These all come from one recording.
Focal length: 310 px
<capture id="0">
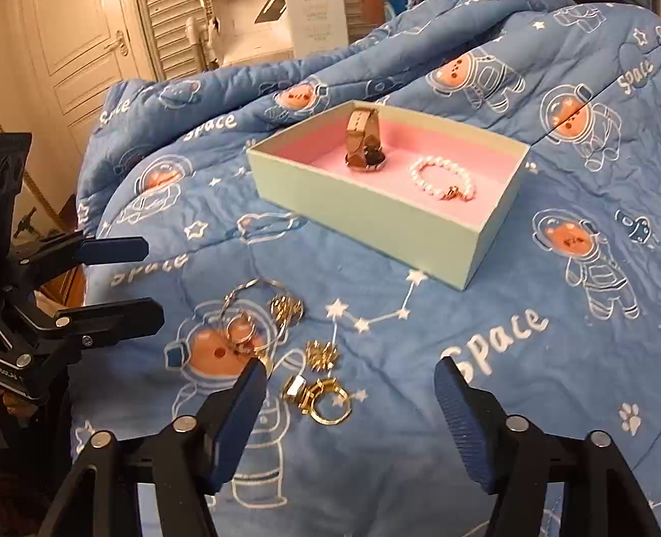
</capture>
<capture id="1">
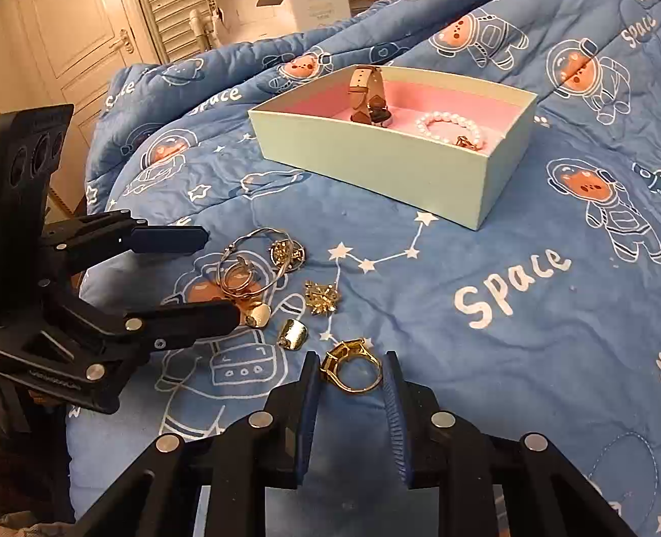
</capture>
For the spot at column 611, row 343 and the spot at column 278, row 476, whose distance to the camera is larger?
the spot at column 611, row 343

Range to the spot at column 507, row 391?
10.4 cm

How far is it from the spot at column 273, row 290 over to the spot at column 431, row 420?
10.9 cm

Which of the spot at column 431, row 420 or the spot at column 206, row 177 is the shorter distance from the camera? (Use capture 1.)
the spot at column 431, row 420

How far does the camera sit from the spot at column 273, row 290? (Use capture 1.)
16.3 cm

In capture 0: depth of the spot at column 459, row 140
26.1 cm

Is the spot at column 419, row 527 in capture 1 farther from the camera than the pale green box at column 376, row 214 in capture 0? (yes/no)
no

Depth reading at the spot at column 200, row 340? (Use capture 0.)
17.5 cm

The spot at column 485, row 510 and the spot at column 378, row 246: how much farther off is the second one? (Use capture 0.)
11.5 cm

